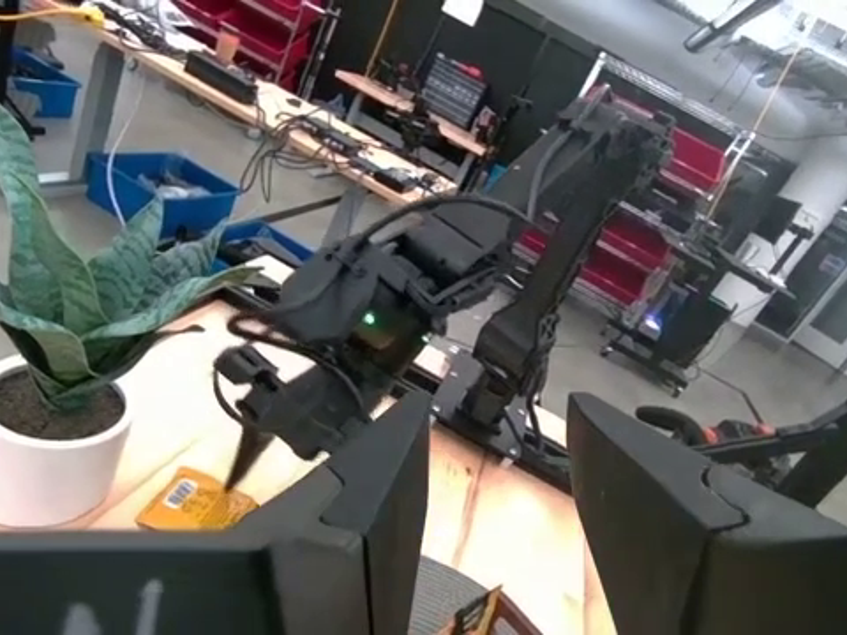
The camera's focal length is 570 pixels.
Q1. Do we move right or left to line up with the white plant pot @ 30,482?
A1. Left, I think.

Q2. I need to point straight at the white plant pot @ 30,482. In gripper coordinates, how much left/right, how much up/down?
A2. It's 27.6 centimeters to the left and 16.2 centimeters down.

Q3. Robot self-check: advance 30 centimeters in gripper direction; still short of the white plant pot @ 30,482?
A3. nope

